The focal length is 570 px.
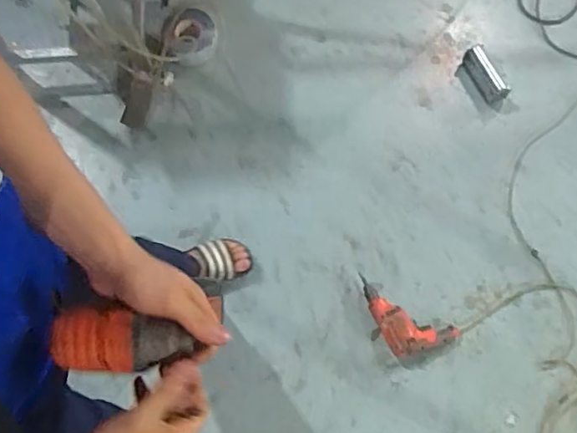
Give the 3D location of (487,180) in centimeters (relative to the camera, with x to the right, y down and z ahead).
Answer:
(55.7, -10.0, 161.2)

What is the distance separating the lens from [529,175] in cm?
162.9

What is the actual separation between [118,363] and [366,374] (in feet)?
3.41

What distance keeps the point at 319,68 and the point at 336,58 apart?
0.208 ft

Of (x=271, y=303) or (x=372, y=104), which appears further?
(x=372, y=104)

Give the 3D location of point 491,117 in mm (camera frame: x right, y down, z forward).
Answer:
(592, -289, 1673)

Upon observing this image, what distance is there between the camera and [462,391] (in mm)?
1418

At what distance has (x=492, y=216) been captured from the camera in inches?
61.93

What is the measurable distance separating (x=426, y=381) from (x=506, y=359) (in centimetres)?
21.2

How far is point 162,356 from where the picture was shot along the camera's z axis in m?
0.51

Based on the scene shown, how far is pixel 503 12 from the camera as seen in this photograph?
1.77 m

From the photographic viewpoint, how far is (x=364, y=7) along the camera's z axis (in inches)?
70.67

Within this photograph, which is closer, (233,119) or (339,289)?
(339,289)

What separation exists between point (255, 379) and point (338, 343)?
0.23m

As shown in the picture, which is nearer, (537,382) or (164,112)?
(537,382)

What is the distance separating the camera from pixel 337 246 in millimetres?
1501

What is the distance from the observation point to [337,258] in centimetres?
149.2

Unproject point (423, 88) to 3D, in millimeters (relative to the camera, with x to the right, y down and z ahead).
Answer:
(402, -381, 1703)

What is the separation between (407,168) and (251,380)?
0.71m

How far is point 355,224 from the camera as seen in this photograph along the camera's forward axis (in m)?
1.52

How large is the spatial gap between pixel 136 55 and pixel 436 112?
0.88m
